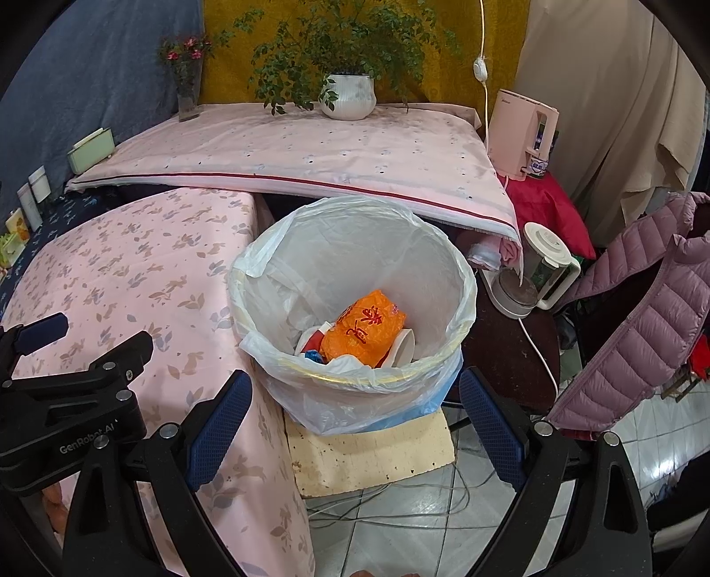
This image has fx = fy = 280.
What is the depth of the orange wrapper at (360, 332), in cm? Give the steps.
Real span ~ 9.1 cm
Opposite edges: (340, 315), (387, 355)
Span in pixels = sqrt((387 - 340)**2 + (355 - 315)**2) = 62 px
Depth = focal length * real span / span in pixels = 280 * 9.1 / 62 = 41.1 cm
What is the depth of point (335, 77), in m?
0.534
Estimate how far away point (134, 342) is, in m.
0.110
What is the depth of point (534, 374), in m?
0.510
